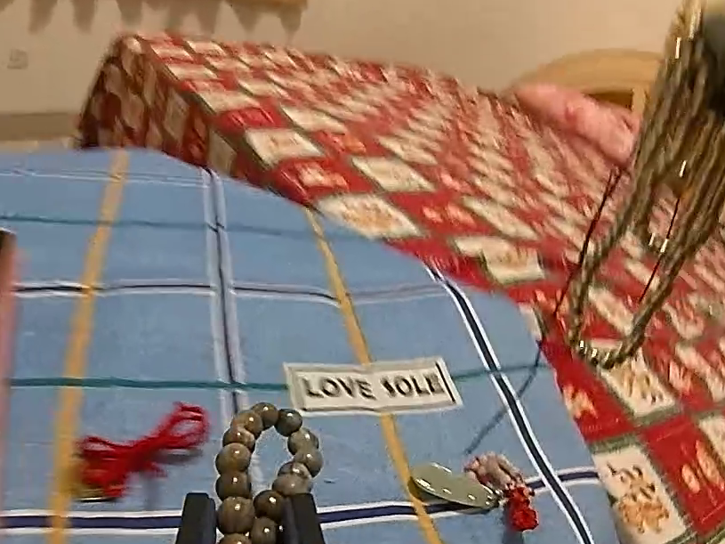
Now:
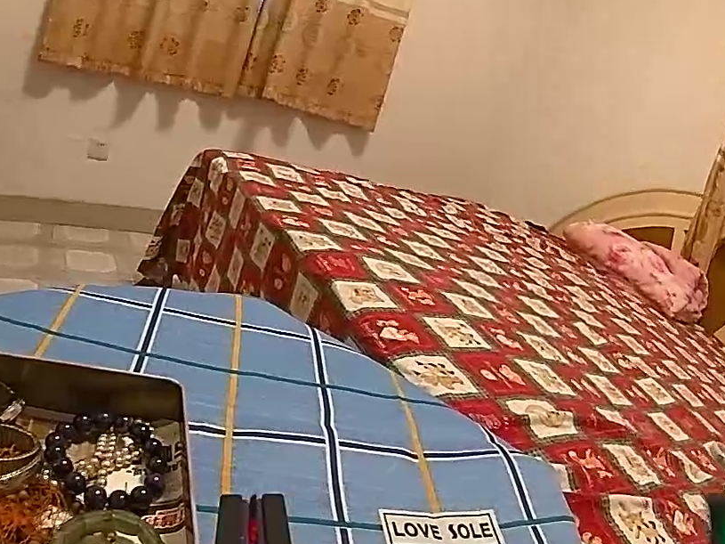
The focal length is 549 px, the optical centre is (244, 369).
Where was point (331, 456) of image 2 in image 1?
[221, 304]
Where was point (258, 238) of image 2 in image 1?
[171, 106]
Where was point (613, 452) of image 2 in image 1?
[589, 297]
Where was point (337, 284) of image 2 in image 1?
[252, 135]
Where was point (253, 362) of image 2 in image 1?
[130, 212]
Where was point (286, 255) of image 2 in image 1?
[200, 119]
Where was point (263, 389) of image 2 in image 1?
[140, 238]
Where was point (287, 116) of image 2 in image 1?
[212, 0]
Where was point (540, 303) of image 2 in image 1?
[492, 155]
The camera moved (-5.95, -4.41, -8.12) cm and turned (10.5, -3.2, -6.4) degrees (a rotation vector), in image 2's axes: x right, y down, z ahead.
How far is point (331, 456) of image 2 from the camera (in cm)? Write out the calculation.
Match in image 1: (221, 304)
Lens distortion: small
Without the rotation = (221, 304) rotated by (-10.5, 3.2, 6.4) degrees = (253, 404)
Shift in x = 253 - 331 = -78 px
Pixels from centre = 253 - 244 = 9 px
Depth = (focal length * move right - pixels from centre * move ahead) / shift = (549 * (-5.95) - 9 * (-8.12)) / (-78) = (-3266.55 - (-73.08)) / (-78) = -3193.47 / (-78) = 40.9 cm
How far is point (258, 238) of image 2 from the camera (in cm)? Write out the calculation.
Match in image 1: (171, 106)
Lens distortion: too large to triangulate
Depth by eye: about 100.9 cm
